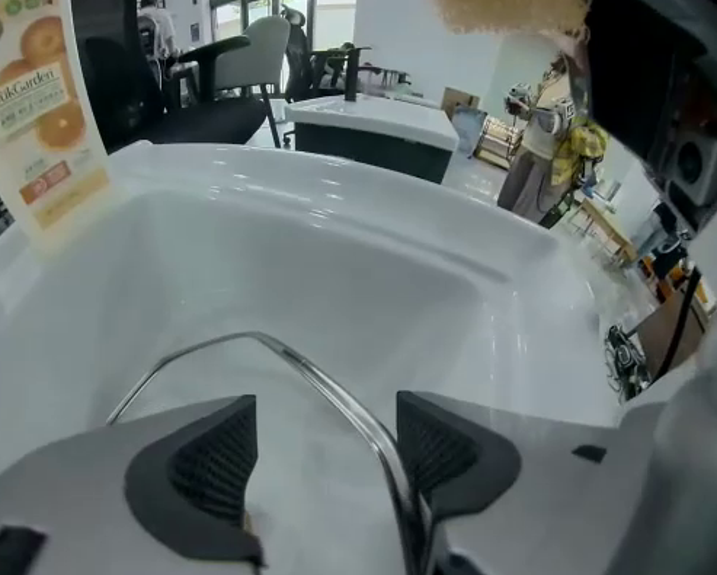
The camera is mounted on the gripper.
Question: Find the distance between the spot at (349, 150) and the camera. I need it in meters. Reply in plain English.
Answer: Maybe 0.482 m.

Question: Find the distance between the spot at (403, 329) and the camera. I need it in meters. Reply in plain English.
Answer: Maybe 0.149 m.

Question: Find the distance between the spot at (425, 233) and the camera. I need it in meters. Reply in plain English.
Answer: Maybe 0.134 m.

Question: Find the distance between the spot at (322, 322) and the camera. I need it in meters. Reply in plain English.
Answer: Maybe 0.169 m.

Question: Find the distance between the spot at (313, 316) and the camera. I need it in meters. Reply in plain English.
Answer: Maybe 0.168 m.

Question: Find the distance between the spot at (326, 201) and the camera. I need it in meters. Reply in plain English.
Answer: Maybe 0.139 m.

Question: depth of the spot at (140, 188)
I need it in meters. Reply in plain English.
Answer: Depth: 0.136 m.

